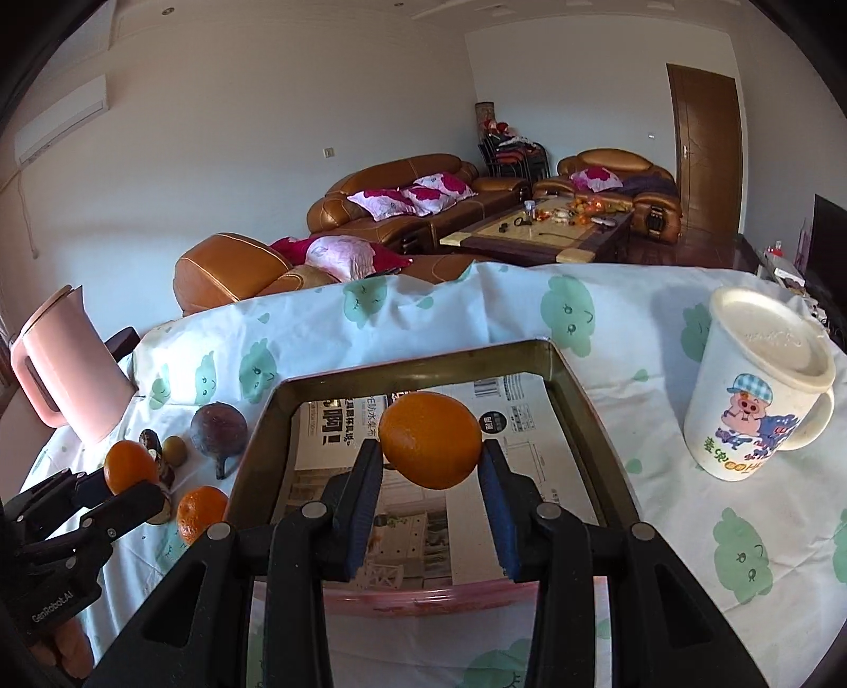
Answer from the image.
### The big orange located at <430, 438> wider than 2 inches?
No

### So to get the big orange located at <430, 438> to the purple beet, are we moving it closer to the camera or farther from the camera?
Farther

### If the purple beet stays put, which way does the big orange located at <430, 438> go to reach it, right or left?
Left

